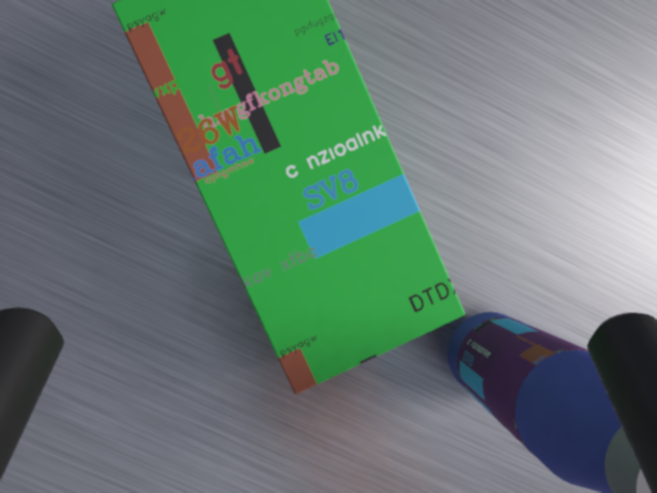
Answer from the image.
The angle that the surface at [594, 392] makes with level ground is 70°.
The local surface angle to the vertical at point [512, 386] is 0°.
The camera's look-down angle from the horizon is 85°.
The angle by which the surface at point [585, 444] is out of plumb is 20°.
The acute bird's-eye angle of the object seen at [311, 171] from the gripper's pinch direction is 65°.
